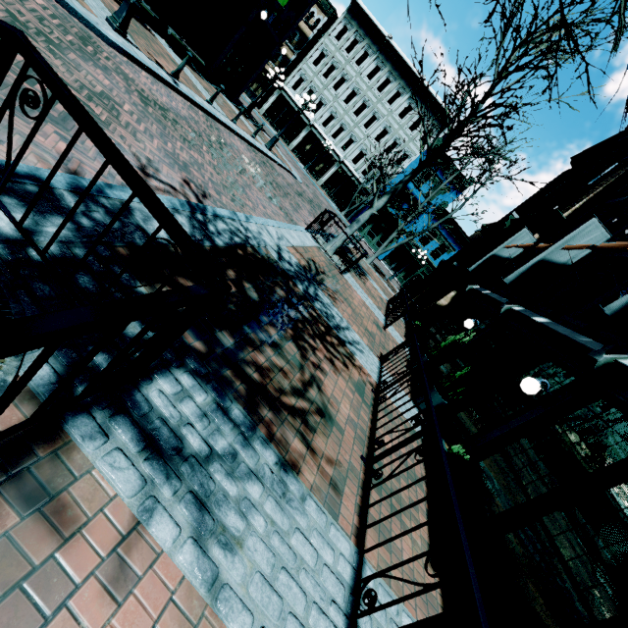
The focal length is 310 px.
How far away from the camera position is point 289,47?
32000mm

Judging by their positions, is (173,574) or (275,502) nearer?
(173,574)

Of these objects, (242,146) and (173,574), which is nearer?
(173,574)

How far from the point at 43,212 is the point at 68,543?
2425 millimetres

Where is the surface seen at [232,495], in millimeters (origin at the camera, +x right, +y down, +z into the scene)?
(-590, 1303, 2260)

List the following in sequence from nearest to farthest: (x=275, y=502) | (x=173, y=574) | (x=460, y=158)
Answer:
(x=173, y=574)
(x=275, y=502)
(x=460, y=158)

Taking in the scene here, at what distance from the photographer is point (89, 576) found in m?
1.46

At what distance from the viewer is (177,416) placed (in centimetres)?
232

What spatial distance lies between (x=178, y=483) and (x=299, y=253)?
693 cm

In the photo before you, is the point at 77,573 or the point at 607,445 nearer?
the point at 77,573

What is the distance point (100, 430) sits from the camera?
73.1 inches

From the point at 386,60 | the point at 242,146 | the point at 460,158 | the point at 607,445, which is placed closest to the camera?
the point at 607,445

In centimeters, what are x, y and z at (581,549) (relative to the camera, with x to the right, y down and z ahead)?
(317, 279, 372)

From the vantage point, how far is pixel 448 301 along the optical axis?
50.8ft

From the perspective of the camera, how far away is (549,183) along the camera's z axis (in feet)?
71.7

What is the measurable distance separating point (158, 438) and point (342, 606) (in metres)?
1.90

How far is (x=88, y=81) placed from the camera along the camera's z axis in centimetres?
520

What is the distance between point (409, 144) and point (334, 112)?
28.0 ft

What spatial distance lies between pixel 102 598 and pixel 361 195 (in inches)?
1278

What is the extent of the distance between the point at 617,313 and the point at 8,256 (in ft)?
25.4

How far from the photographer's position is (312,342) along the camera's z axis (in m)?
5.21

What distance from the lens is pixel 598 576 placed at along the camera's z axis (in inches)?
135

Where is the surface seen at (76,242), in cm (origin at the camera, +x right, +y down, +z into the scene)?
(-198, -59, 262)
